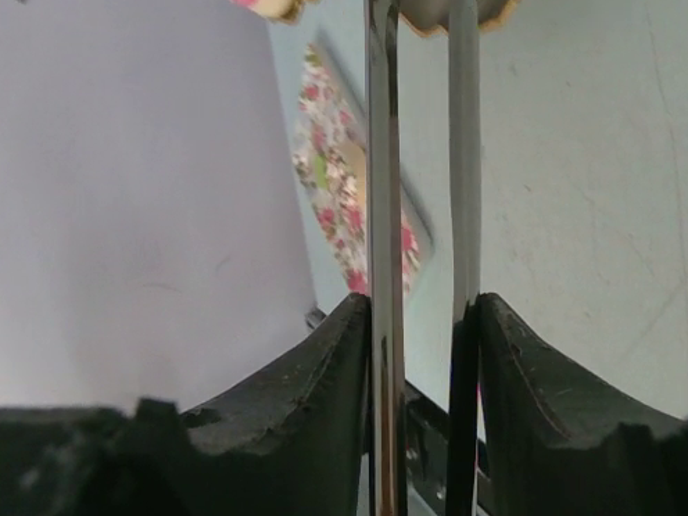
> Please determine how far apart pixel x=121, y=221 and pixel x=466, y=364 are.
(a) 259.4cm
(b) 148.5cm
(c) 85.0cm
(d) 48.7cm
(c)
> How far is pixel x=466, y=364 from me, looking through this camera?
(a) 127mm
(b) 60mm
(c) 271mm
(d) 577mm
(a)
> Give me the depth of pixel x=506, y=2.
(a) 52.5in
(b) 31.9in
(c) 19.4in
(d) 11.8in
(d)
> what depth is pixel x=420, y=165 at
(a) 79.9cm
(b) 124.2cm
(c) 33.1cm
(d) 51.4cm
(d)
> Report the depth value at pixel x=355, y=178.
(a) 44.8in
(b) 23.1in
(b)
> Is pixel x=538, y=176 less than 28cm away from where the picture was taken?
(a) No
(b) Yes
(a)
